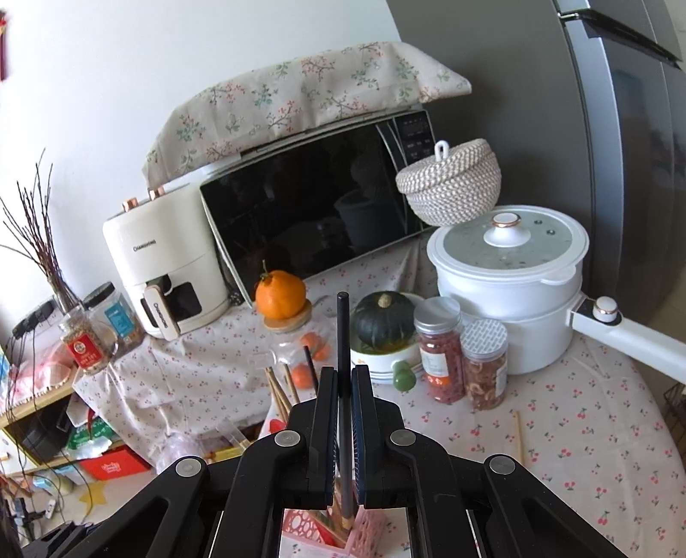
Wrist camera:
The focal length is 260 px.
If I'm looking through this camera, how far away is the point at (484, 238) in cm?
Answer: It's roughly 41.4 cm from the lens.
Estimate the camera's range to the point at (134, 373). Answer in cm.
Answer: Looks like 58.5 cm.
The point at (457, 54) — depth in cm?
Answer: Estimated at 57.1 cm.
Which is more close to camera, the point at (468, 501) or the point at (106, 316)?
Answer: Closer: the point at (468, 501)
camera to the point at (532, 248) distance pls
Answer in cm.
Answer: Approximately 35.8 cm.
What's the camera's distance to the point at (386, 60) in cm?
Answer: Somewhere near 46.1 cm.
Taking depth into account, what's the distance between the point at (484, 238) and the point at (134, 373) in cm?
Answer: My estimate is 73.9 cm.
